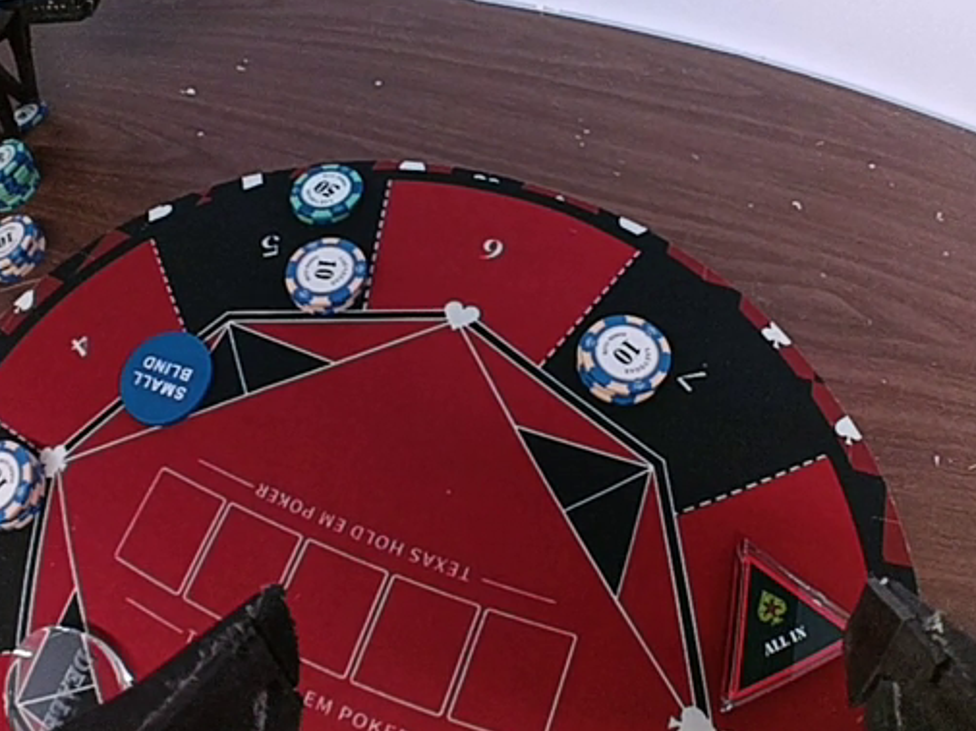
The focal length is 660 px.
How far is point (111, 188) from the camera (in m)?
0.331
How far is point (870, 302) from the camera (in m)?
0.339
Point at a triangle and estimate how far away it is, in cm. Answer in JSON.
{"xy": [603, 521], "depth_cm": 24.8}
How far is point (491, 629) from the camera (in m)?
0.217
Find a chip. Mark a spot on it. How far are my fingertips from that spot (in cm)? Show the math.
Where the fingertips would meet: pixel (578, 636), depth ~ 9.2 cm
Chip: pixel (625, 349), depth ~ 29.0 cm
Ahead = object depth - fingertip depth = 29.0 - 9.2 = 19.8 cm
Right of the fingertips ~ 2.4 cm
Down from the fingertips ~ -2.6 cm
Distance = sqrt(ahead**2 + right**2 + down**2) = sqrt(19.8**2 + 2.4**2 + (-2.6)**2) = 20.1 cm
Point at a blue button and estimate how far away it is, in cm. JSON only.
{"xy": [165, 378], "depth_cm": 25.8}
